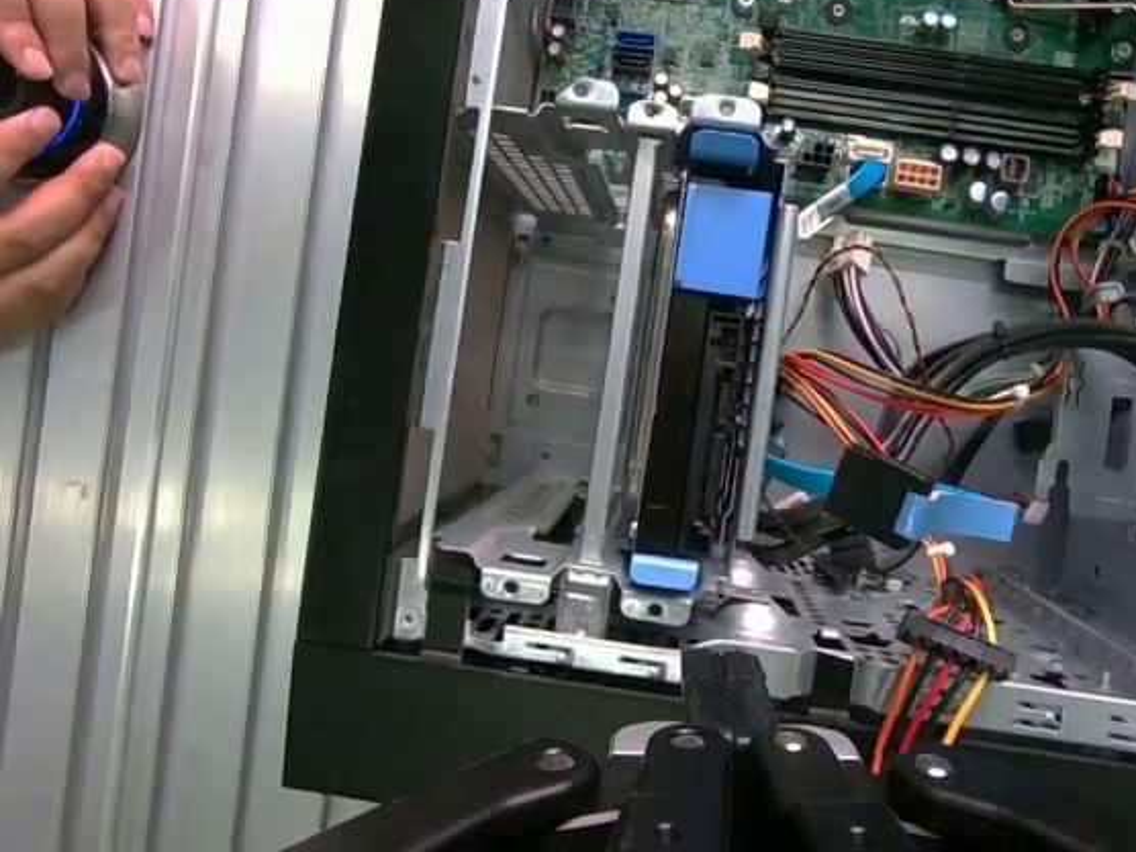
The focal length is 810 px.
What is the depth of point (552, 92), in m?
0.342
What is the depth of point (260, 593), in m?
0.367
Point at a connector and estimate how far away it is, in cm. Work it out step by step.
Location: (920, 632)
Edges: (902, 622), (1013, 671)
Size in pixels = √((1013 − 902)² + (671 − 622)²) = 121 px
Physical size ≈ 2.5 cm
Depth = focal length × physical size / size in pixels = 810 × 2.5 / 121 = 16.7 cm
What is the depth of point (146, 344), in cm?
36.7
